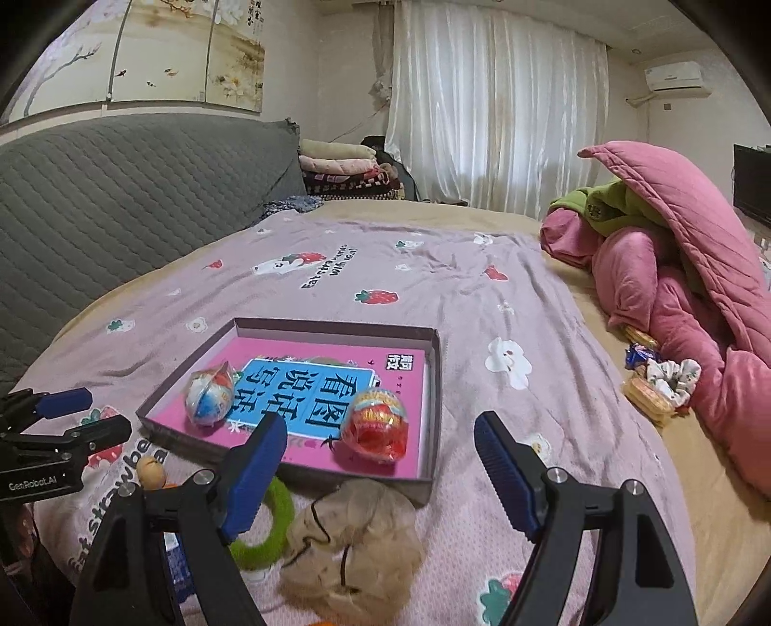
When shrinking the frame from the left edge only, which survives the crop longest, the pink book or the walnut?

the pink book

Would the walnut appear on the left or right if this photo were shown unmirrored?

left

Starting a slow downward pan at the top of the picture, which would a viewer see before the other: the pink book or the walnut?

the pink book

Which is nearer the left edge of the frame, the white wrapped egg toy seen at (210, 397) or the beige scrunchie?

the white wrapped egg toy

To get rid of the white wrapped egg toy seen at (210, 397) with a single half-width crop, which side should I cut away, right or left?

left

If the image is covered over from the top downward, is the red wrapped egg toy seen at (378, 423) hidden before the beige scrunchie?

yes

